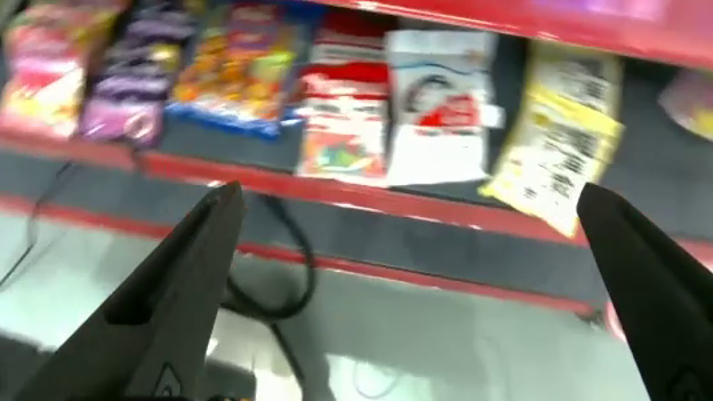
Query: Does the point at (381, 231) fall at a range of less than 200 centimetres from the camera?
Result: Yes
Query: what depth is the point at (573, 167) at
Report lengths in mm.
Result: The depth is 597 millimetres.
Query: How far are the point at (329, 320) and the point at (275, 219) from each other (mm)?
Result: The distance is about 283 millimetres.
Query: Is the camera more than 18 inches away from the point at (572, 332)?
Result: Yes
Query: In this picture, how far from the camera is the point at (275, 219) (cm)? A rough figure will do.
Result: That's 102 centimetres.
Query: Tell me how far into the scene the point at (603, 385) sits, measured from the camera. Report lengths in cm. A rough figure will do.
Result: Depth: 101 centimetres.
